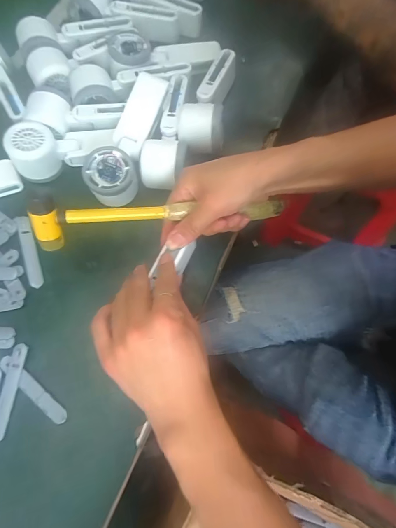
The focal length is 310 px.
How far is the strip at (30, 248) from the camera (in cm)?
38.3
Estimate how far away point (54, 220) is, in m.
0.32
